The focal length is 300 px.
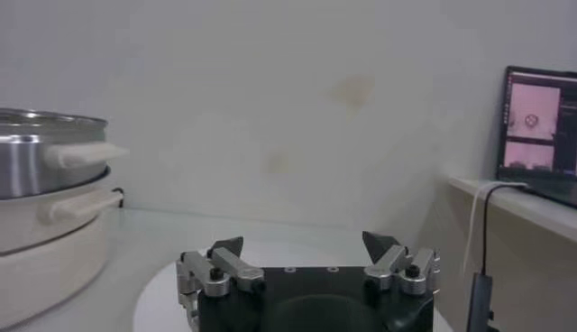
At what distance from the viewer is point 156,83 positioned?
25.65 inches

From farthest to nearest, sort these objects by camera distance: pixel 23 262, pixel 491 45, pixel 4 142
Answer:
1. pixel 491 45
2. pixel 23 262
3. pixel 4 142

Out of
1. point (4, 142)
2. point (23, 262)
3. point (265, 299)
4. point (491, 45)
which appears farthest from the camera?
point (491, 45)

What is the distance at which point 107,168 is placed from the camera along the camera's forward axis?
1.474 ft

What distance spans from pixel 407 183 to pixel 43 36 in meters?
0.891

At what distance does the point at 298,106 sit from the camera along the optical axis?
0.665m

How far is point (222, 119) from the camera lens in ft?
2.185

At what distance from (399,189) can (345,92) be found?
0.862ft

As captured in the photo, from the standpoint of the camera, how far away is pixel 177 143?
674mm

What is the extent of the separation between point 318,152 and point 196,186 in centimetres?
29.6

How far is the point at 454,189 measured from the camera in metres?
0.712

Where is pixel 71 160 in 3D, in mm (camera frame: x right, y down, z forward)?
(-236, -12, 317)

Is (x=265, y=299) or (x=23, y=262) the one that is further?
(x=23, y=262)

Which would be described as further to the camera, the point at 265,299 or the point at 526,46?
the point at 526,46

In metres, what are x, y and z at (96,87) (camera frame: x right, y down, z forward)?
(-0.442, -0.189, 0.667)

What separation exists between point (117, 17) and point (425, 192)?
80.2 centimetres

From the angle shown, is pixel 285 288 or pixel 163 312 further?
pixel 163 312

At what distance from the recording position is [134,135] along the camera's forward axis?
670mm

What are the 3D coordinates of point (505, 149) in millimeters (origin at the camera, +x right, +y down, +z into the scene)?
(488, -50, 669)

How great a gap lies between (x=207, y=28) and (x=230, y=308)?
638mm

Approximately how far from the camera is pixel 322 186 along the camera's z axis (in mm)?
700

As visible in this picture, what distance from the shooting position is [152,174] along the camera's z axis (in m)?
0.686

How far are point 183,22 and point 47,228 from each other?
19.35 inches
